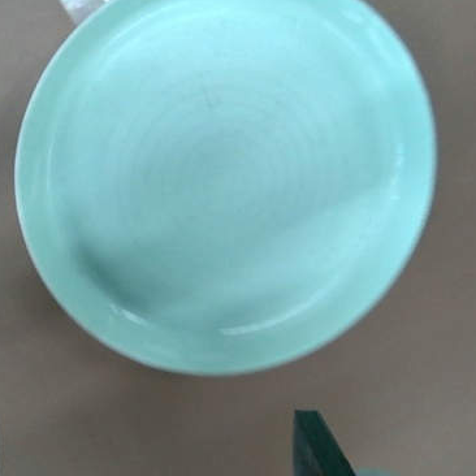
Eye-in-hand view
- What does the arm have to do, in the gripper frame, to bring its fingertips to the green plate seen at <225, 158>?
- right by 3.3cm, up by 9.0cm, forward by 7.6cm
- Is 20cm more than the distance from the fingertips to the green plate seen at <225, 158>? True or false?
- true
